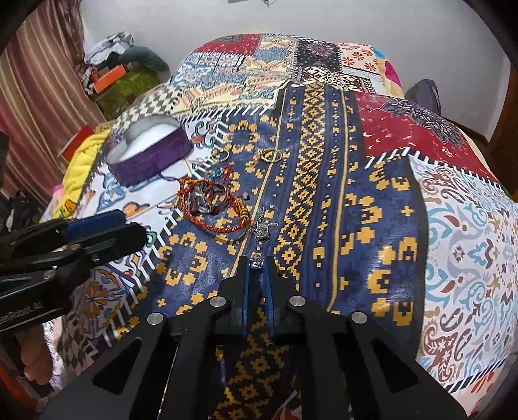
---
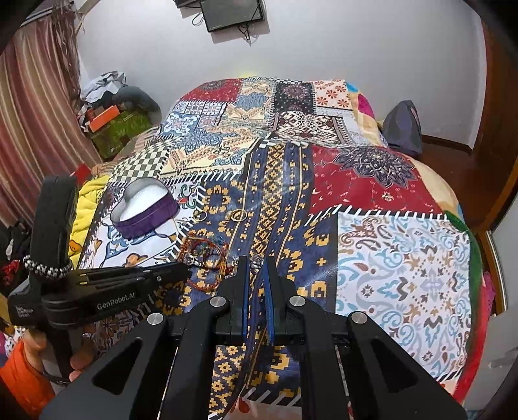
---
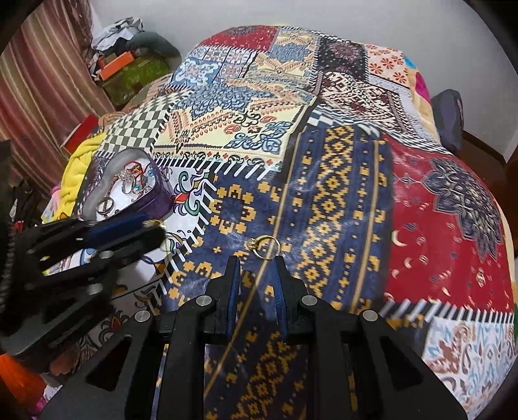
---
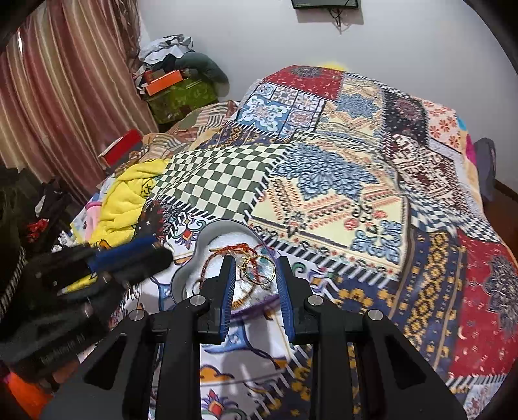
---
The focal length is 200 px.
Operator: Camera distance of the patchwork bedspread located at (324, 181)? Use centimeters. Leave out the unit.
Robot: 21.6
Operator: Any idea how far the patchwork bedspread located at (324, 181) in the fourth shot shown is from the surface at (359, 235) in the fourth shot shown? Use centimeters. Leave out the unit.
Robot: 7.6
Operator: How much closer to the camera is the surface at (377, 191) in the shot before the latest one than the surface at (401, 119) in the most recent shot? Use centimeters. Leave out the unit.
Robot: 24.5
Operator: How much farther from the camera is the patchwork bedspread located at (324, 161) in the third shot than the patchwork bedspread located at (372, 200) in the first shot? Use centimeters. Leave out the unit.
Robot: 5.3
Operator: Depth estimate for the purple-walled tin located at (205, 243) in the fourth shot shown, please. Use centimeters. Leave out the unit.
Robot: 19.3
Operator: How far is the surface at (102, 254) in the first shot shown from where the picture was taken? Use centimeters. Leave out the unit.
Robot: 8.9
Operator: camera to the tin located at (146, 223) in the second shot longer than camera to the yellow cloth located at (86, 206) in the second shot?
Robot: No.
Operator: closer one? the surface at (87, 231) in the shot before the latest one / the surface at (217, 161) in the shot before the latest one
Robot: surface at (87, 231) in the shot before the latest one
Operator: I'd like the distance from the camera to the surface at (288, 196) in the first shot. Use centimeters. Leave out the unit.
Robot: 16.1
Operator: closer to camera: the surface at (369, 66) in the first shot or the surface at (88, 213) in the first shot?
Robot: surface at (88, 213) in the first shot
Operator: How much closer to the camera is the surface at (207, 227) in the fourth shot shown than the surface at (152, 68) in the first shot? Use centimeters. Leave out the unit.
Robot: 101.6
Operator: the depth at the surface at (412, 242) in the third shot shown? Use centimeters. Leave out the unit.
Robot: 10.1
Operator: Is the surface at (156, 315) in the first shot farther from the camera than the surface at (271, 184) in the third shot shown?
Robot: No.
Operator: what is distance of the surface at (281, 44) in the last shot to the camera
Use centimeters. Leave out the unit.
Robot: 98.4
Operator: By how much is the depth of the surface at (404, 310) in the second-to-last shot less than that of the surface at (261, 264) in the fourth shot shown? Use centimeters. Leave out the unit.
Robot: 9.8
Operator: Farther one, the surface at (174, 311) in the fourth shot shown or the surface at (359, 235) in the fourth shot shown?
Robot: surface at (359, 235) in the fourth shot shown
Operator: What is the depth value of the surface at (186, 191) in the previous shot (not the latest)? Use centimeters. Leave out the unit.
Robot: 18.7
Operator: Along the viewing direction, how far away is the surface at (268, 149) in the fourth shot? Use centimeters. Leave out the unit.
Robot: 28.3
